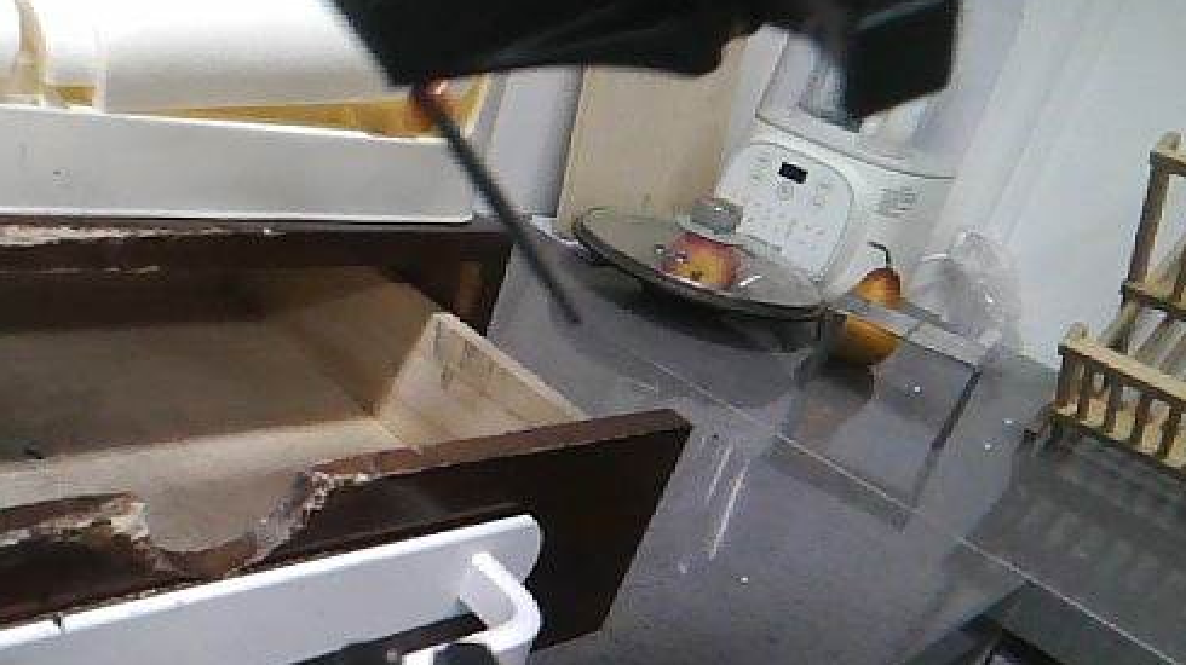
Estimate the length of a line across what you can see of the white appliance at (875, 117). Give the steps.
True size ≈ 19.9 cm
Edges: (772, 76), (963, 153)
Apparent size = √((963 − 772)² + (153 − 76)²) = 206 px
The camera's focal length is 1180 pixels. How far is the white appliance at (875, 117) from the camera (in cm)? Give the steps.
Depth = focal length × true size ÷ apparent size = 1180 × 19.9 ÷ 206 = 114.0 cm
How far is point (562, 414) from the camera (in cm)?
36.5
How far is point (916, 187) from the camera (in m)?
1.100
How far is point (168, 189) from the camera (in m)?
0.320
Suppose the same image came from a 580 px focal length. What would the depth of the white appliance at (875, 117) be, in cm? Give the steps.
Depth = focal length × true size ÷ apparent size = 580 × 19.9 ÷ 206 = 56.0 cm
